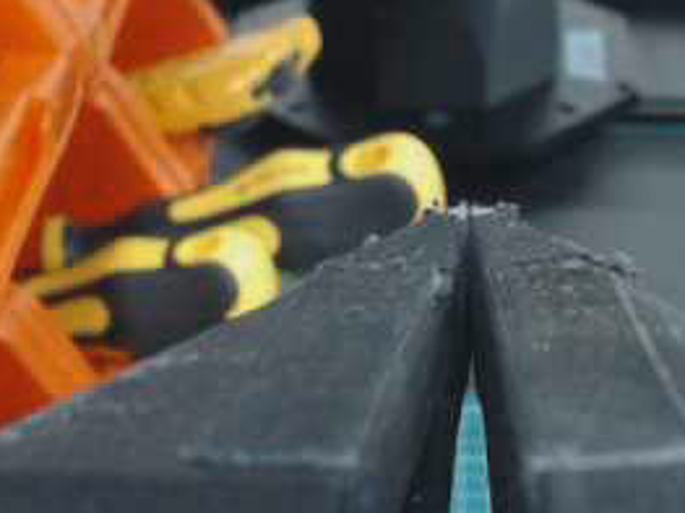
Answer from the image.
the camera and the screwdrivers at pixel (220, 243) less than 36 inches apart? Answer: Yep
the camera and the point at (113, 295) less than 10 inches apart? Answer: Nope
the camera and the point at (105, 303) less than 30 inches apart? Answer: Yep
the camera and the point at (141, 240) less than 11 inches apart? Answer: Nope
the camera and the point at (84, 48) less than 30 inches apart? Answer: Yep
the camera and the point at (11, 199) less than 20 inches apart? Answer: Yep
